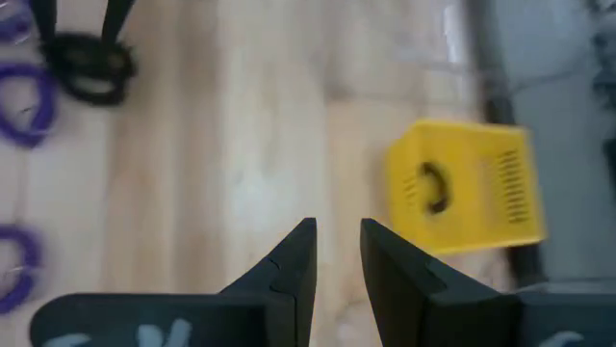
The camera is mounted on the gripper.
[request] In the camera's view, which way, right or left, should the black spring keychain be pushed to move it away from the gripper?
[reply] Left
[request] Which side of the image, right or left, is farther from the black spring keychain?
[reply] Right
